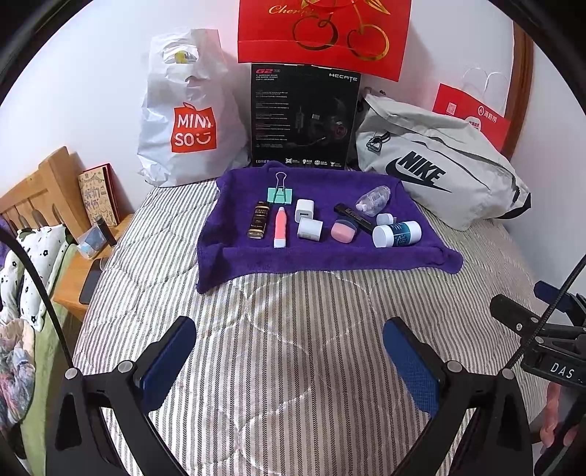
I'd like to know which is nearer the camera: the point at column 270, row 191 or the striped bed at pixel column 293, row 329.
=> striped bed at pixel column 293, row 329
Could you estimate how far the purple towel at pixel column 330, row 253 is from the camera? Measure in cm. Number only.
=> 26.7
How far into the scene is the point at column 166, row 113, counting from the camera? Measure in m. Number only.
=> 0.301
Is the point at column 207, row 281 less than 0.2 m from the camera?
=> no
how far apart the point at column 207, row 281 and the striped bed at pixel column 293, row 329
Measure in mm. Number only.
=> 112
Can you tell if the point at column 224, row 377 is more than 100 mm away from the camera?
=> yes
